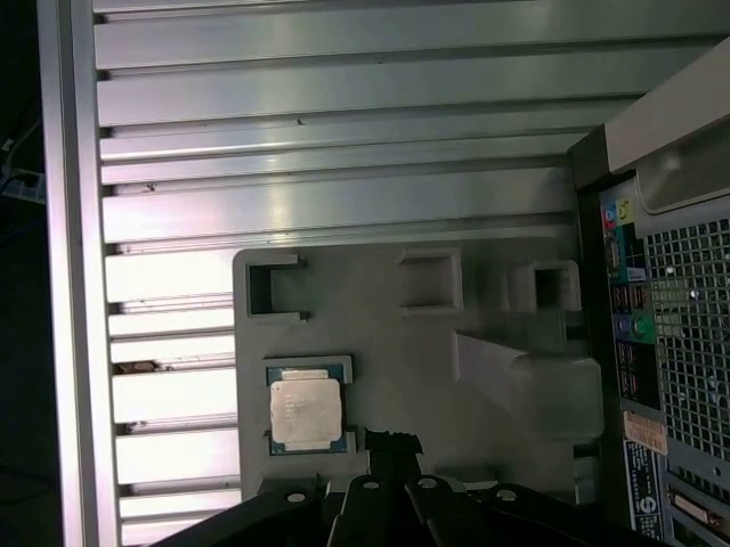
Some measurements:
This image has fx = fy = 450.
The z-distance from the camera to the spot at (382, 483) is 11 cm.
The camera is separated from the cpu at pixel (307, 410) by 28 cm.
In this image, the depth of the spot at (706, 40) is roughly 31 cm.
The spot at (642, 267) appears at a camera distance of 25 cm.
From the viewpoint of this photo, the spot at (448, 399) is 29 cm away.
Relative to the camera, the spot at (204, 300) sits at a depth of 30 cm.
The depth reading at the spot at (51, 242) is 30 cm.
